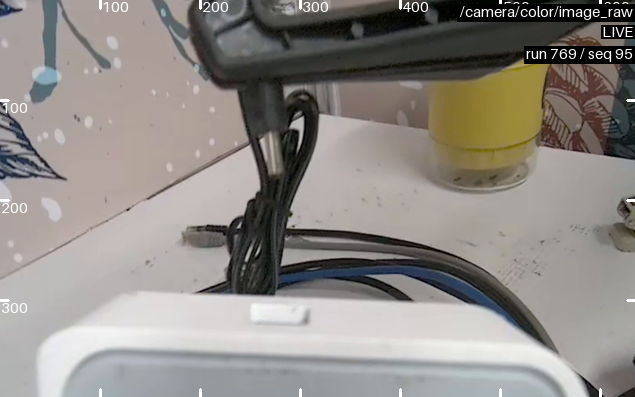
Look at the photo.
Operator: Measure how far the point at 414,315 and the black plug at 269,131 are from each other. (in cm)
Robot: 6.3
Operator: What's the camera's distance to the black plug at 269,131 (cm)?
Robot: 12.4
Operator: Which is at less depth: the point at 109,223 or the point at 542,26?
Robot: point at 542,26
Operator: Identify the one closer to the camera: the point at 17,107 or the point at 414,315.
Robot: point at 414,315
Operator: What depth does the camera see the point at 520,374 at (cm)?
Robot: 6.2
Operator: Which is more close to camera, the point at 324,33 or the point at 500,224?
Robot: point at 324,33
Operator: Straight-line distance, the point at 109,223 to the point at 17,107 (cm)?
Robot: 14.2
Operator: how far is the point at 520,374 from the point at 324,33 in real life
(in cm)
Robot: 8.0
